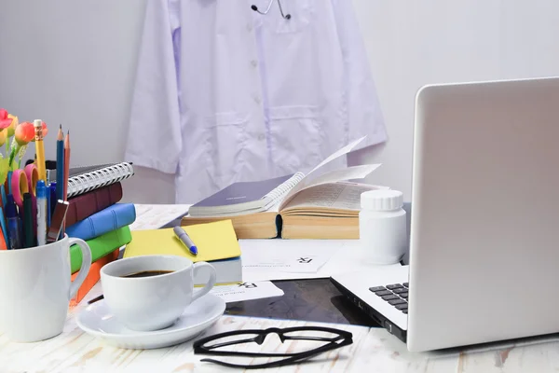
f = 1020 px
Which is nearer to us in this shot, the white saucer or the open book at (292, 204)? The white saucer.
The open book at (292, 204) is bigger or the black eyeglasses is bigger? The open book.
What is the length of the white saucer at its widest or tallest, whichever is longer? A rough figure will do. About 0.14 meters.
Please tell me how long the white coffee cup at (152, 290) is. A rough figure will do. About 0.11 meters.
